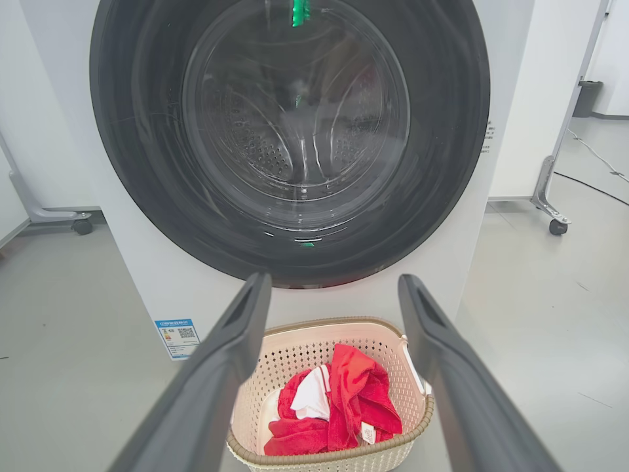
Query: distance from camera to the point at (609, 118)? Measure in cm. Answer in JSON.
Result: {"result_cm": 260.2}
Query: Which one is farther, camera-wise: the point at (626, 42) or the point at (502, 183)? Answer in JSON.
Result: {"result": "point at (626, 42)"}
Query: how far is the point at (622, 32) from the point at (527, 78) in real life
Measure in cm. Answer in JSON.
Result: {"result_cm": 251.7}
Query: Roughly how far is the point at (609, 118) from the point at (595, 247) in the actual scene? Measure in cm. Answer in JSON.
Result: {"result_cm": 260.7}
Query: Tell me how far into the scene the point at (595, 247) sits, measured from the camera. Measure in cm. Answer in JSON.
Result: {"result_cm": 95.3}
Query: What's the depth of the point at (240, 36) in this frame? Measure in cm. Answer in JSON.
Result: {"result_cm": 38.9}
